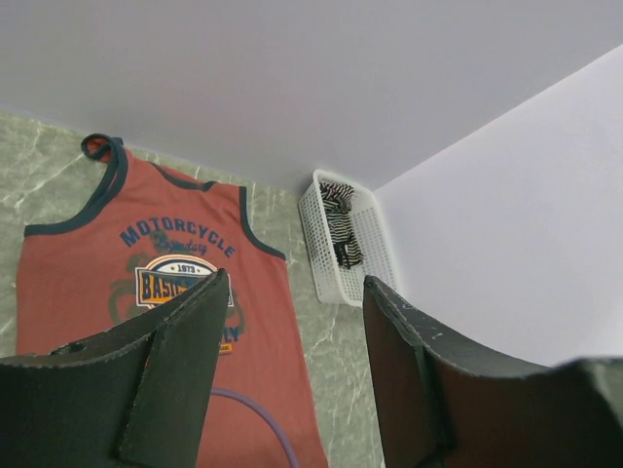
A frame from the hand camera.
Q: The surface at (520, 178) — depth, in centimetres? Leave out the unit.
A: 84.3
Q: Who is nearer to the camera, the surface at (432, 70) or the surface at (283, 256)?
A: surface at (432, 70)
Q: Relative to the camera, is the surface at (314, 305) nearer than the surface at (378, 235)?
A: Yep.
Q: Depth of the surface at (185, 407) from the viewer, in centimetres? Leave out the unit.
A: 10.2
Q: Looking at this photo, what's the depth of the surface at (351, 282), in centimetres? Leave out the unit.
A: 101.5
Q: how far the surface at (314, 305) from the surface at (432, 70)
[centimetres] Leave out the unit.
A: 54.7
